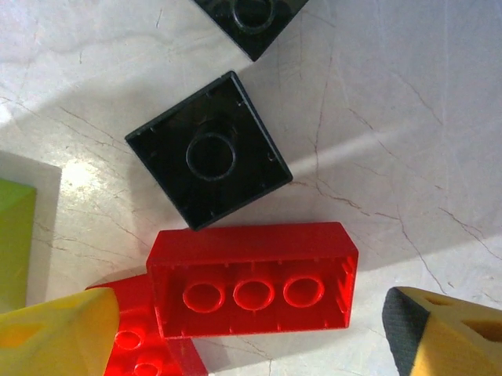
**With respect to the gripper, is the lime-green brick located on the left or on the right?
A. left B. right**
A

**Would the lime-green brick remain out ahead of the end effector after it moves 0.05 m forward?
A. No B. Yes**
A

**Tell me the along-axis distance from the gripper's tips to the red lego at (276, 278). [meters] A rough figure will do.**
0.01 m

